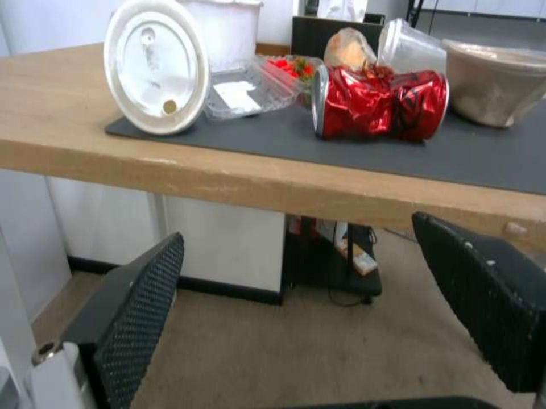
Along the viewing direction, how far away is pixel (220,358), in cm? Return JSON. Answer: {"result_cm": 95.6}
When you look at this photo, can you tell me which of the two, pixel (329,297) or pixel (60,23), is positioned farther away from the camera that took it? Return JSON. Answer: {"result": "pixel (329,297)"}
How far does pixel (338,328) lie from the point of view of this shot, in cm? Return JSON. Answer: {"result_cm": 108.9}
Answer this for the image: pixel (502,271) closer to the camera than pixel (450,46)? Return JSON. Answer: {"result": true}
